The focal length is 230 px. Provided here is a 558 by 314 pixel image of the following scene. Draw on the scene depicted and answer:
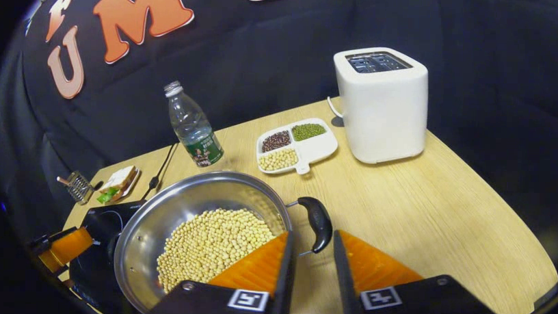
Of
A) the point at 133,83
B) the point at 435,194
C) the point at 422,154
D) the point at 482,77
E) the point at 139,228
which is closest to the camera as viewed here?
the point at 435,194

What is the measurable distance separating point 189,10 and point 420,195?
2.214 feet

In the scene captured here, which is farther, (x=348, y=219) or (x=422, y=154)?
(x=422, y=154)

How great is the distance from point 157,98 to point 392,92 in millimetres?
628

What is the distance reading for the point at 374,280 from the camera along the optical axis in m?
0.079

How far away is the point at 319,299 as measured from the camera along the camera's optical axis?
178 millimetres

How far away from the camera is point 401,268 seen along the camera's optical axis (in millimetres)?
83

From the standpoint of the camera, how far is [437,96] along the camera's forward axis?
0.532 metres

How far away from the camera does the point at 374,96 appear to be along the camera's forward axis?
237 millimetres

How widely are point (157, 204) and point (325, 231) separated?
0.254 m

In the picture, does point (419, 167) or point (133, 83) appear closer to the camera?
point (419, 167)

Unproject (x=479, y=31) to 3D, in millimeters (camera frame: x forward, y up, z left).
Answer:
(307, 392, -549)

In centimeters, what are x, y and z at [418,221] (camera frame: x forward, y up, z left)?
(21.1, -9.3, -16.2)

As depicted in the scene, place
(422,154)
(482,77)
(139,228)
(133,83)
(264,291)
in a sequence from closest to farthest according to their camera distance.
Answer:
1. (264,291)
2. (139,228)
3. (422,154)
4. (482,77)
5. (133,83)

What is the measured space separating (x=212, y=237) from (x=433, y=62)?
0.763 metres

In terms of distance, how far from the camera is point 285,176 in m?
0.362

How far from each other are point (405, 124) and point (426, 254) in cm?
19.1

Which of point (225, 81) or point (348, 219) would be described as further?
point (225, 81)

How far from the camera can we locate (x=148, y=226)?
273 millimetres

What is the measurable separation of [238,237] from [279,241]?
150 mm

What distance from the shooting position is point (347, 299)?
0.070 metres

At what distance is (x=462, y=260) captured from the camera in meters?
0.143

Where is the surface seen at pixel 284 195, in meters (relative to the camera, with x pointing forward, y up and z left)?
(0.329, -0.066, -0.007)
